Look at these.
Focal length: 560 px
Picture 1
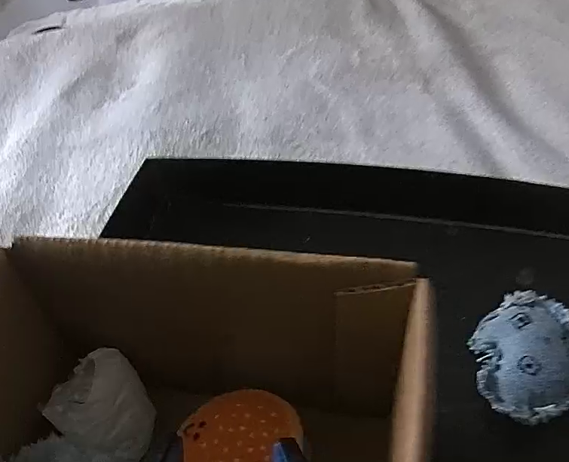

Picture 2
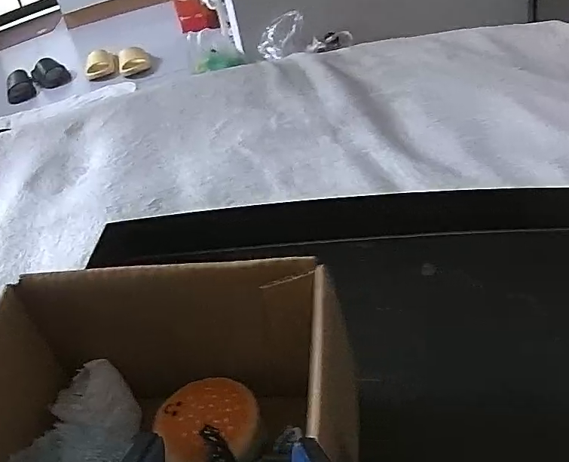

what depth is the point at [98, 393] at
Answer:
about 23.3 centimetres
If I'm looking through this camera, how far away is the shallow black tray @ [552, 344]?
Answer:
about 27.0 centimetres
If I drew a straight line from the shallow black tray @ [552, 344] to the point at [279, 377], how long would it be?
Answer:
about 14.7 centimetres
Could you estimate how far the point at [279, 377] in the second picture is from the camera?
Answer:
about 25.4 centimetres
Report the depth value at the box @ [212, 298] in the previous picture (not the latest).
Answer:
about 17.4 centimetres
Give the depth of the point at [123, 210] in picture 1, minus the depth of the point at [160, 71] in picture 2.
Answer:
-142.9 centimetres
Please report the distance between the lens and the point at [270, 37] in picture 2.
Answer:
about 134.9 centimetres
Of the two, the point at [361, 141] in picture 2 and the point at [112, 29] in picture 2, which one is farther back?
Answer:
the point at [112, 29] in picture 2
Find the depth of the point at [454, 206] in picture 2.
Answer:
about 33.1 centimetres
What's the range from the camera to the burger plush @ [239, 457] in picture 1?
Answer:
about 17.1 centimetres
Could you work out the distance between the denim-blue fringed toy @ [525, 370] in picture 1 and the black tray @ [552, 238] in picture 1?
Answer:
about 9.0 centimetres
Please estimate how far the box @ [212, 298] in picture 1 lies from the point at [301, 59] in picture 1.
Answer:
about 30.2 centimetres
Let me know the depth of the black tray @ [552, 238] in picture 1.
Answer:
about 26.8 centimetres
